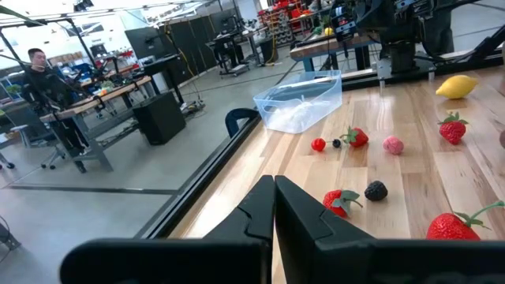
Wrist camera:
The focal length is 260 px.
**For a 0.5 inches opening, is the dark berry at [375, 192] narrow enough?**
no

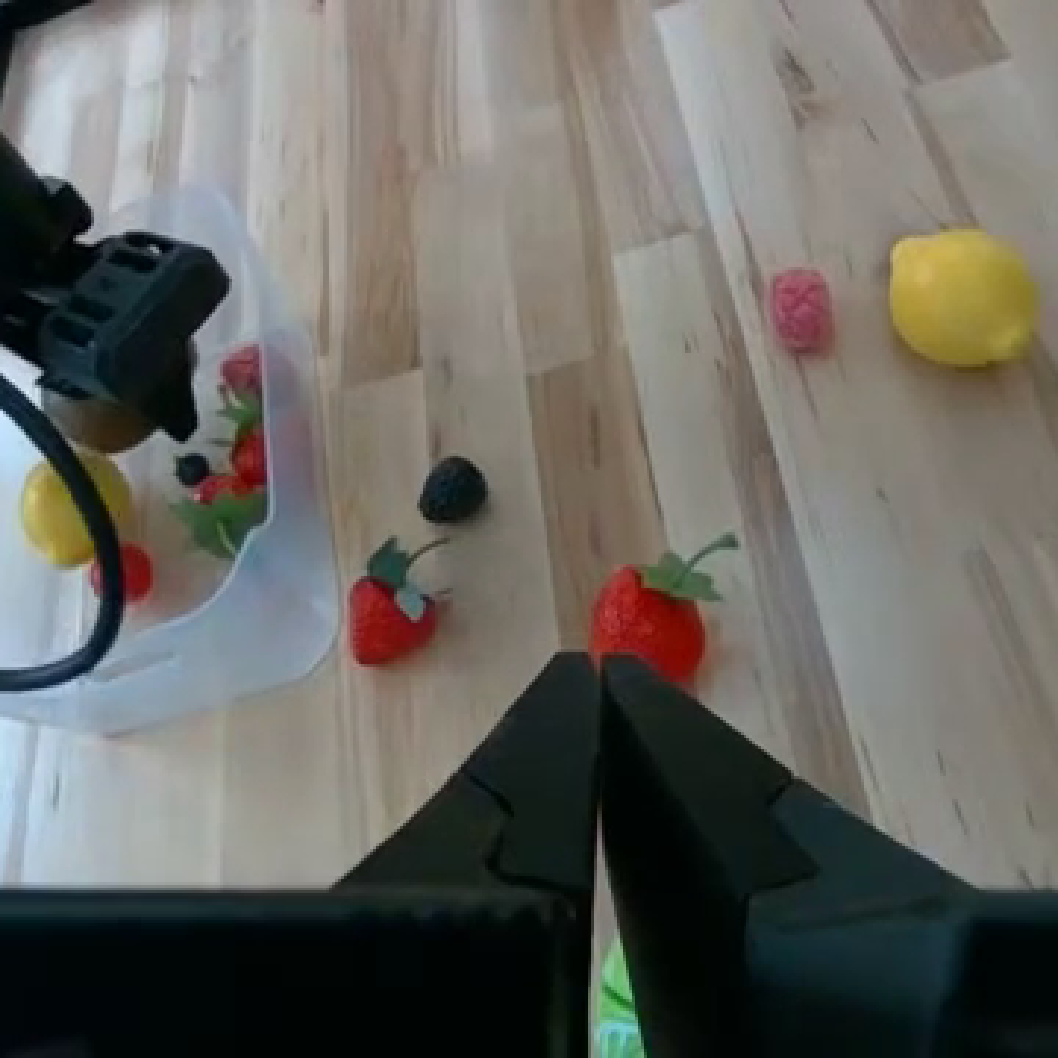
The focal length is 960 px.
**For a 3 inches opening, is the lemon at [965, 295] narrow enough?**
yes

